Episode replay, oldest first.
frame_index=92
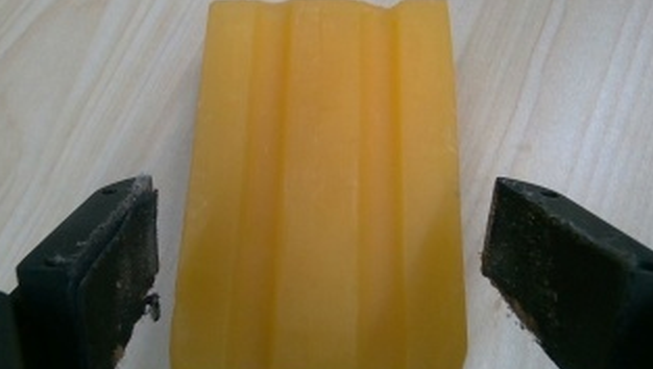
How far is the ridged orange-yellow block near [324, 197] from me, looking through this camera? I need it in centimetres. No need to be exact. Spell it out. eleven centimetres
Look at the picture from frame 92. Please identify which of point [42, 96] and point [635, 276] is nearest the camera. point [635, 276]
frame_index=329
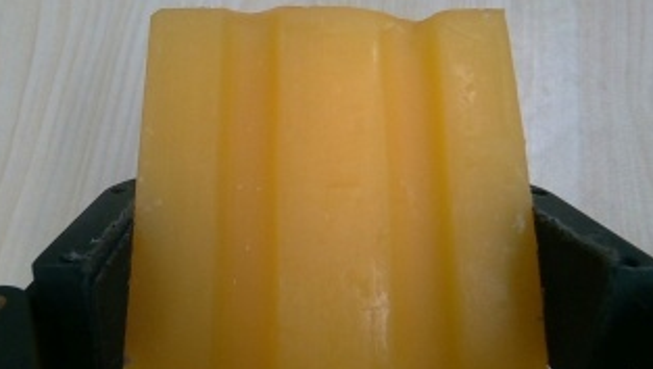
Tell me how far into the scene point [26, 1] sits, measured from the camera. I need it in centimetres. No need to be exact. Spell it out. twenty-one centimetres
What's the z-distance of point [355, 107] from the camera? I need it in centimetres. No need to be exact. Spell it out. eight centimetres
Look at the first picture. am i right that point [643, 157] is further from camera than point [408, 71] yes
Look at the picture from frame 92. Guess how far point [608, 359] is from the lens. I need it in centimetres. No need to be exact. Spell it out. seven centimetres
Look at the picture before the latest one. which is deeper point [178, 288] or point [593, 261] point [178, 288]
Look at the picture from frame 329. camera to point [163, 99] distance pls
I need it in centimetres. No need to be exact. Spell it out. eight centimetres
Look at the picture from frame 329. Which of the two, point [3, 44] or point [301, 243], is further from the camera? point [3, 44]
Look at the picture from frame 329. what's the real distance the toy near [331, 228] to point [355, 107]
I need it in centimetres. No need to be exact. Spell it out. two centimetres
